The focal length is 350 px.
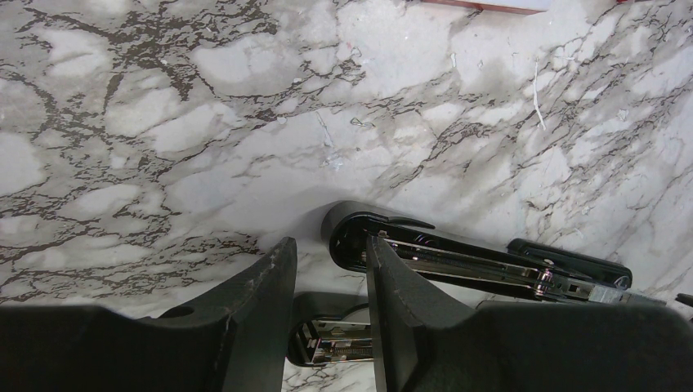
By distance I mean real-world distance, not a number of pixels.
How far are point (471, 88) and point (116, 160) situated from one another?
163mm

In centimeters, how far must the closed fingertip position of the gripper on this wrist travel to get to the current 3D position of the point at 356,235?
1.1

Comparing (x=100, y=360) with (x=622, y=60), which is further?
(x=622, y=60)

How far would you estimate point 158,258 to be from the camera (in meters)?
0.146

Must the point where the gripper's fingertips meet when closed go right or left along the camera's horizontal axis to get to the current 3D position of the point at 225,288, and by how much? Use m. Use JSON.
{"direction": "left", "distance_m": 0.024}

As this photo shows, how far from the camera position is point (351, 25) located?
0.487 feet

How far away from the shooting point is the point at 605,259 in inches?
11.08

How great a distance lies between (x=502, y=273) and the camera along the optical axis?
195 millimetres

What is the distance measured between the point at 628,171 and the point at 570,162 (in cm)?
6.8

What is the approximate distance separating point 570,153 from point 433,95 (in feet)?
0.381

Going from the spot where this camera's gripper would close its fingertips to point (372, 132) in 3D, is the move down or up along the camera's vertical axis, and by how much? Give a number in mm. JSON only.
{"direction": "up", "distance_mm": 51}

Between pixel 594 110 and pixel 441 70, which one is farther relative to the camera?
pixel 594 110

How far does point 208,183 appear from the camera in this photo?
0.477 ft

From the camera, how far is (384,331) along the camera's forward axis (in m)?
0.082

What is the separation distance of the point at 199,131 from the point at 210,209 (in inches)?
1.28

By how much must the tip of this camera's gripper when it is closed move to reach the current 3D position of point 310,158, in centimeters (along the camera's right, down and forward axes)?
(-1.1, -3.7, 1.0)

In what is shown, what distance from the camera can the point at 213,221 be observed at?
0.495 ft

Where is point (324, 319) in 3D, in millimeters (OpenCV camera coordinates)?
(-12, 53, 157)

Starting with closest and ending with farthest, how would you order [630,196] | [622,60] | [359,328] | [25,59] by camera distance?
[25,59]
[359,328]
[622,60]
[630,196]

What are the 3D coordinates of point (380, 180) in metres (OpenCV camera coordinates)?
(0.015, -0.010, 0.177)

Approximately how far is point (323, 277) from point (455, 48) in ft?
0.429

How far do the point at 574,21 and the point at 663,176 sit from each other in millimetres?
171

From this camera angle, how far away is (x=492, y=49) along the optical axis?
0.179 meters

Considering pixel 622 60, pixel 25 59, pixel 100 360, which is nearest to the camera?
pixel 100 360

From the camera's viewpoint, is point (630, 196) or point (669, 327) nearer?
point (669, 327)

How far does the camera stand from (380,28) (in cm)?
15.4

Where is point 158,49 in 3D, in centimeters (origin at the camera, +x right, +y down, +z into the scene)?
(-6.8, -5.4, 12.5)
